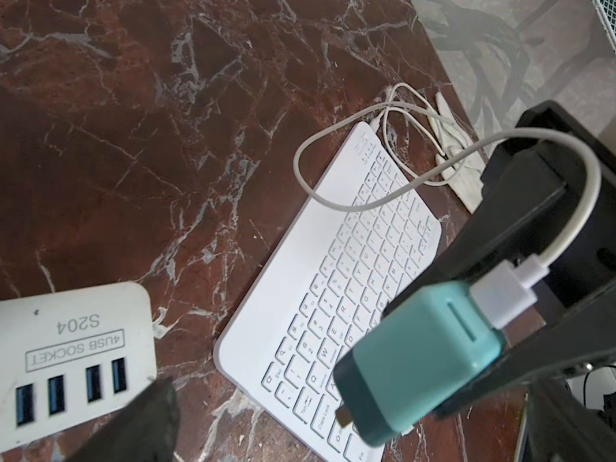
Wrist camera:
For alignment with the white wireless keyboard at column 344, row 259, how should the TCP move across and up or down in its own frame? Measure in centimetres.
It's 0.5cm left and 11.2cm down.
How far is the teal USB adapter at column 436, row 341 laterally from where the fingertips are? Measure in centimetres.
I'd say 2.4cm right.
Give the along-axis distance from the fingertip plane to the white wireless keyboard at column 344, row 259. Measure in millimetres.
193mm in the pointing direction.
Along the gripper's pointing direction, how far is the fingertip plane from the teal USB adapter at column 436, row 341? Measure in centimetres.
Something like 1.7cm.
